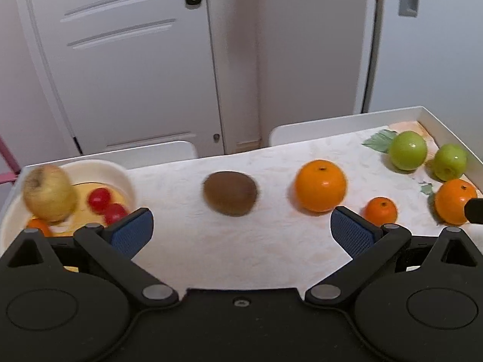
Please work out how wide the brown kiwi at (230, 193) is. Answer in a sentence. The brown kiwi at (230, 193) has a width of 6.1 centimeters.
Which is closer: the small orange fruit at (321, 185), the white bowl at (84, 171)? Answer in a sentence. Weighing the small orange fruit at (321, 185) against the white bowl at (84, 171) for camera distance, the nearer is the small orange fruit.
